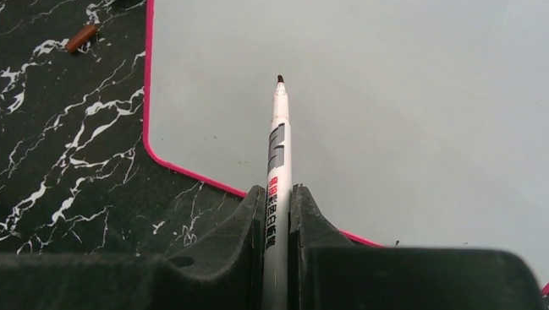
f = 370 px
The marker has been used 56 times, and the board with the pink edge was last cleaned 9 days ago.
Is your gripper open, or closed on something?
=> Closed on something.
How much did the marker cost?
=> I can't tell from the photo.
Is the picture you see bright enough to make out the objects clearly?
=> Yes, it's well lit.
Seen from the camera, which is farther off, the spot at (178, 195) or the white marker @ (278, 155)?
=> spot at (178, 195)
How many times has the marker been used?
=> 56 times.
So how far away from us is the short brown cap @ (80, 37) in this picture in meters? A rough figure will do. Number only.
=> 0.45
